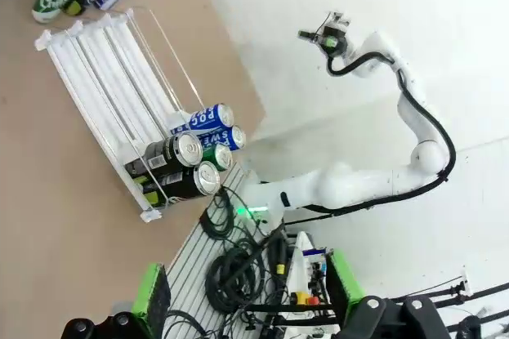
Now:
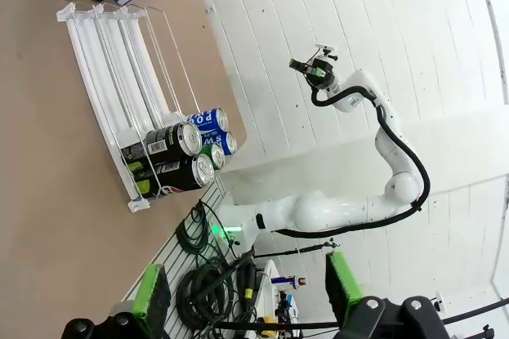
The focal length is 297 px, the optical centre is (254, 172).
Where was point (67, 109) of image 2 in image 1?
[63, 139]
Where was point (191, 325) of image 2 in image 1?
[222, 311]
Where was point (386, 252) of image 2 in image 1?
[421, 210]
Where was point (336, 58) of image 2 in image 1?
[347, 23]
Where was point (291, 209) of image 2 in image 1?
[315, 185]
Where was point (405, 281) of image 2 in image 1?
[441, 239]
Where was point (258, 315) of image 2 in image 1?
[290, 291]
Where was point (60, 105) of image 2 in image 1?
[56, 136]
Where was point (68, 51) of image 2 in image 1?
[54, 78]
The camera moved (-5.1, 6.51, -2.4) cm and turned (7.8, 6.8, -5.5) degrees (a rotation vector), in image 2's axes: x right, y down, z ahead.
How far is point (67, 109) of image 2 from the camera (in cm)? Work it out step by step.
Match in image 1: (63, 139)
Lens distortion: too large to triangulate
Depth by eye ≈ 38.5 cm
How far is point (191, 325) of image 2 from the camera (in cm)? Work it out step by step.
Match in image 1: (222, 311)
Lens distortion: too large to triangulate
Depth by eye ≈ 76.0 cm
